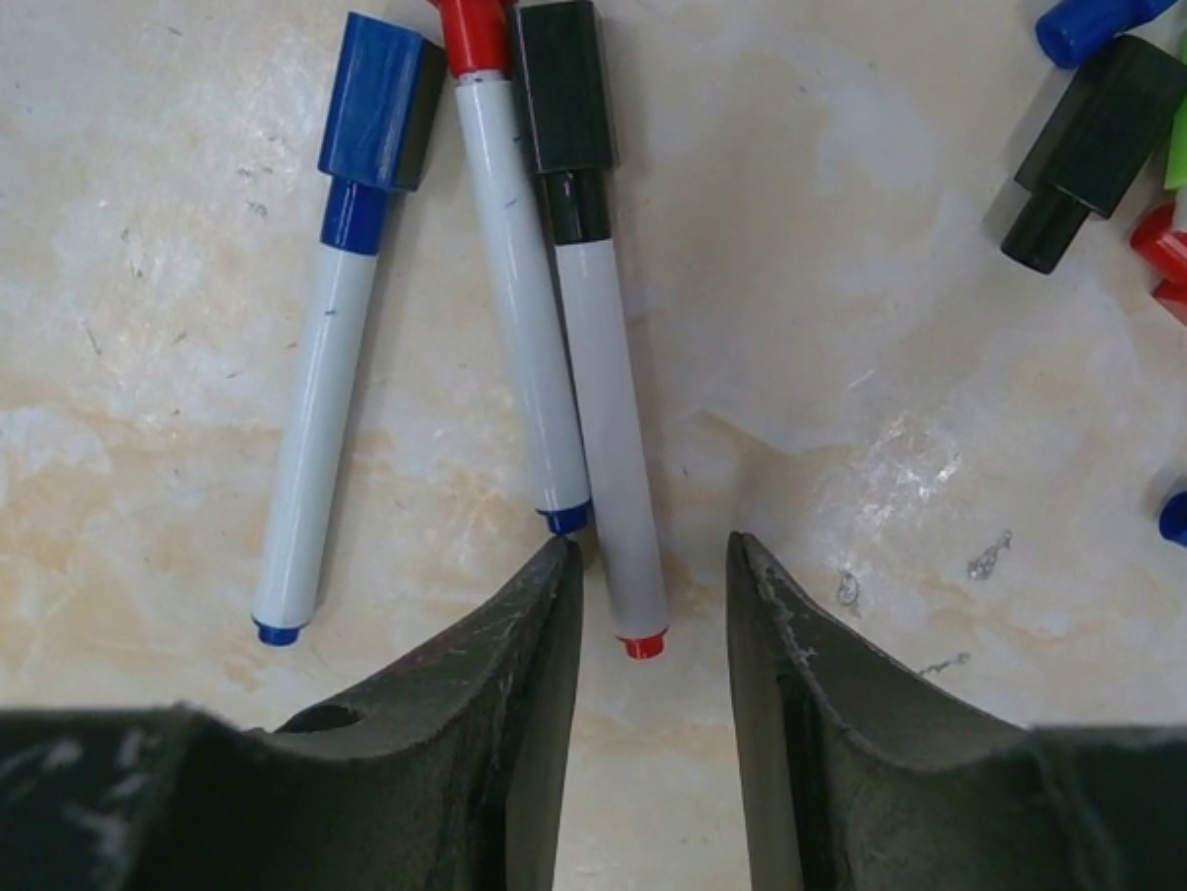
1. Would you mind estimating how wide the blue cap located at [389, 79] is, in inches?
0.6 in
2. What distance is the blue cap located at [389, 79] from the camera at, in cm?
12.0 cm
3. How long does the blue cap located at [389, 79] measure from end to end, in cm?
3.3 cm
